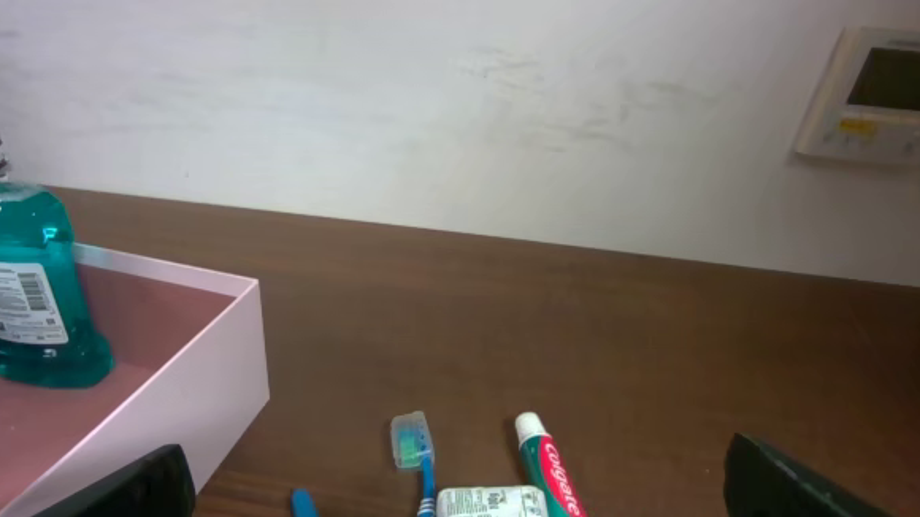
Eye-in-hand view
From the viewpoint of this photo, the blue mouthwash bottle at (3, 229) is 10.9 inches away.
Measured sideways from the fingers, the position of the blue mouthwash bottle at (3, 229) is 9.3 inches to the left.
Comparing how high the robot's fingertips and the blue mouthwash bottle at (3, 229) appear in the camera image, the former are lower.
